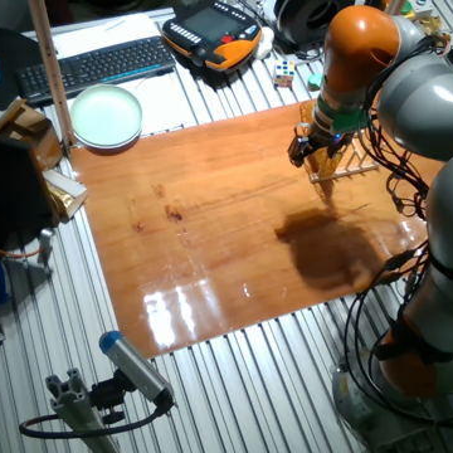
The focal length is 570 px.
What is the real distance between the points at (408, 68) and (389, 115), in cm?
7.4
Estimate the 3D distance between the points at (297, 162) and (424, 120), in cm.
50.1
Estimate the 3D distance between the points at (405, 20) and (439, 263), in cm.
45.7
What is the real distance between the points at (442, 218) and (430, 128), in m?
0.161
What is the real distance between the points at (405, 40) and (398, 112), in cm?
21.4
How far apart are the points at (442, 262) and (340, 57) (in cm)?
39.9
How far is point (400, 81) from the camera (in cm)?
86.3
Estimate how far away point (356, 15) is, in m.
0.951
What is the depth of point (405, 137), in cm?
85.4
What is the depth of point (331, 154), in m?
1.343
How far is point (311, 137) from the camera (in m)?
1.234
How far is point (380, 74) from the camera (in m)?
0.995
